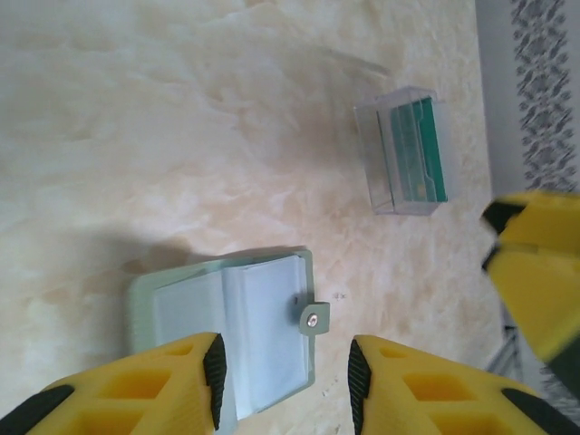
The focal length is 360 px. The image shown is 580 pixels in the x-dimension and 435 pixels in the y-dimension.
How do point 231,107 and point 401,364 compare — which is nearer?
point 401,364

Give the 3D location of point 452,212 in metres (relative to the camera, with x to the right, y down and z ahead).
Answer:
(0.228, -0.011, 0.480)

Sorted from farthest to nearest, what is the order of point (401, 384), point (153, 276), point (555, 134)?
point (555, 134), point (153, 276), point (401, 384)

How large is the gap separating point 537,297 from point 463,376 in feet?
0.282

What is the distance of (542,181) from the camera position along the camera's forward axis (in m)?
0.600

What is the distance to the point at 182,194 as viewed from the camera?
0.679ft

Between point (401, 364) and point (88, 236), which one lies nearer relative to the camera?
point (401, 364)

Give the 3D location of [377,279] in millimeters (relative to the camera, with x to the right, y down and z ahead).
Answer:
(91, 57, 346)

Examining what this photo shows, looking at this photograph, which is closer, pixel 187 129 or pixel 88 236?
pixel 88 236

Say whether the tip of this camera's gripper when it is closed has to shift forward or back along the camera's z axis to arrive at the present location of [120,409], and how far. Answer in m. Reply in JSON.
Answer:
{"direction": "back", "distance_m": 0.036}

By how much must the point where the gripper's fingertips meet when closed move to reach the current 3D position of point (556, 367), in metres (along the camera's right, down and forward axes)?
(0.097, 0.018, 0.033)

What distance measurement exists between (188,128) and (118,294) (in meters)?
0.101

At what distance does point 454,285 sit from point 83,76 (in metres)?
0.473

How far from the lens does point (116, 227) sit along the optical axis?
7.11 inches

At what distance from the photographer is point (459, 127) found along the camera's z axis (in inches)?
20.07

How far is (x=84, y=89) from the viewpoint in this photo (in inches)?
6.78

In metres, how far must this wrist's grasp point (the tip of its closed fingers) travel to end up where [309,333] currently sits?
0.162

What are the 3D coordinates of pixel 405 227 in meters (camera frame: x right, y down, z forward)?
(0.132, 0.008, 0.387)

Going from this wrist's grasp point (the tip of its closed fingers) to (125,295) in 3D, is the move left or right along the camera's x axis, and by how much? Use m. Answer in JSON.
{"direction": "left", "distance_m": 0.082}

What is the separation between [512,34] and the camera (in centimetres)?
59.9

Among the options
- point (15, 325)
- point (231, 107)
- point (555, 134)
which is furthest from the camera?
point (555, 134)

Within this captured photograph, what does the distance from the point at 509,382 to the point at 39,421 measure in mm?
80

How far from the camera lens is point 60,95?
6.50 inches

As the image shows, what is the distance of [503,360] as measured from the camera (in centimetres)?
61.1

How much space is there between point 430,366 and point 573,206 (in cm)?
16.8

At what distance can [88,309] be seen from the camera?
17.0 cm

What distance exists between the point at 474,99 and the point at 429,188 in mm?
342
